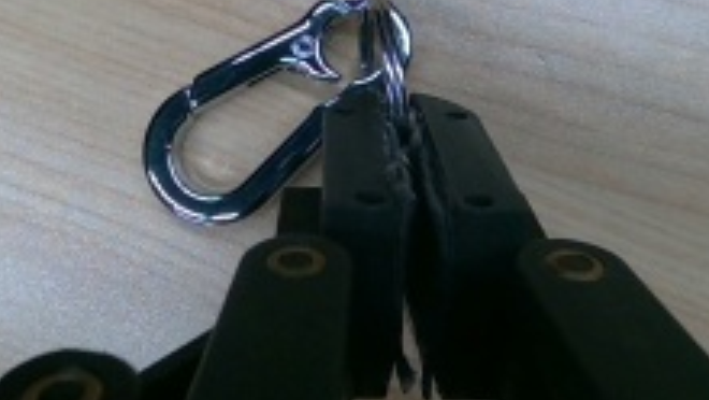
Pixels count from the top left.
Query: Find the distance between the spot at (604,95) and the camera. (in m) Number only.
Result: 0.118
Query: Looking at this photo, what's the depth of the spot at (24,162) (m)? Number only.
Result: 0.115
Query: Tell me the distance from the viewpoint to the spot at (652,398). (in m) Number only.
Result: 0.057
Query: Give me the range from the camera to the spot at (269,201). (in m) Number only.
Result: 0.118
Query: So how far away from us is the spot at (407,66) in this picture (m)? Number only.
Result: 0.110
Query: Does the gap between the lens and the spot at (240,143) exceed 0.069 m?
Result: Yes
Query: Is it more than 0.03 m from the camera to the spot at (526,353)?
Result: Yes
